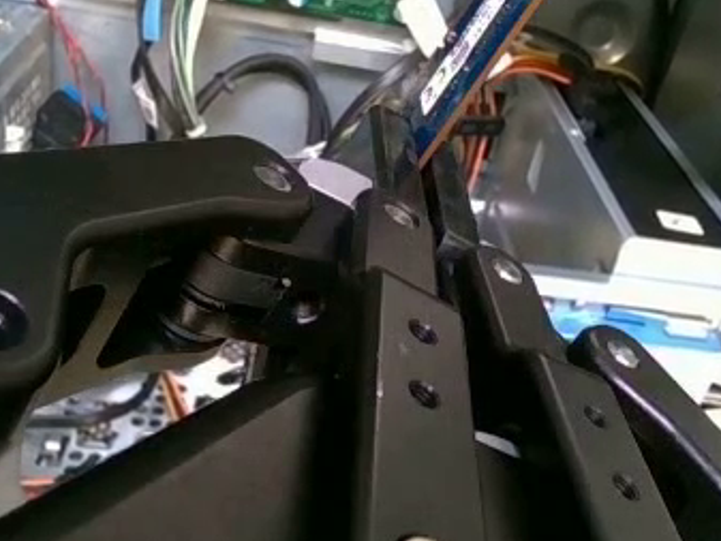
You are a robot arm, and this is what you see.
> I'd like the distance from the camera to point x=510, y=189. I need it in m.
About 0.336 m from the camera.
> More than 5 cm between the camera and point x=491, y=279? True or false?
True.
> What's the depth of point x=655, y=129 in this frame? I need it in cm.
Point x=655, y=129 sits about 29.7 cm away.
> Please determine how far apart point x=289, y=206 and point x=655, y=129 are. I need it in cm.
Just about 21.9 cm.
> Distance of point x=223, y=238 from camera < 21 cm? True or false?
True.
